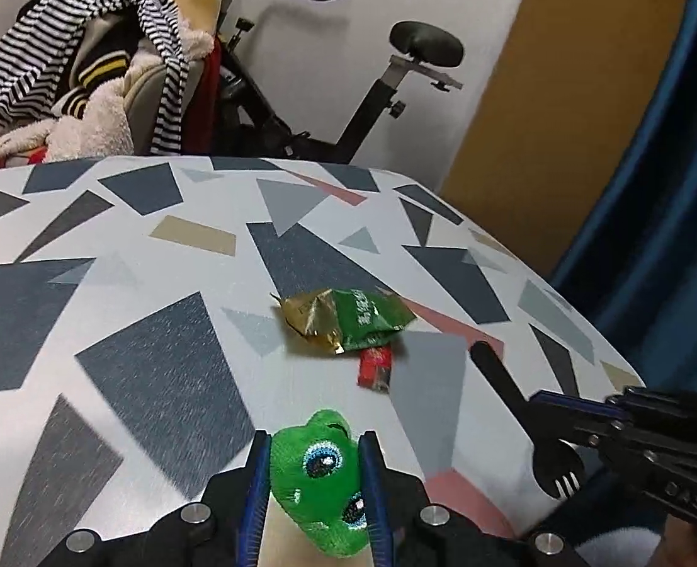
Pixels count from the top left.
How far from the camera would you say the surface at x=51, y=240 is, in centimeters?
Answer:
29.0 cm
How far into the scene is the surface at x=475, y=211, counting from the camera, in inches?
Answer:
29.8 in
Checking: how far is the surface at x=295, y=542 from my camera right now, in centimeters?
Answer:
16.5 cm
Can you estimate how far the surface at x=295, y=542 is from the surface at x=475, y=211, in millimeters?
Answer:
715 mm
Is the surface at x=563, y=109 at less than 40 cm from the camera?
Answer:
no
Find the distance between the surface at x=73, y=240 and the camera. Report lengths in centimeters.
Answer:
29.9 cm
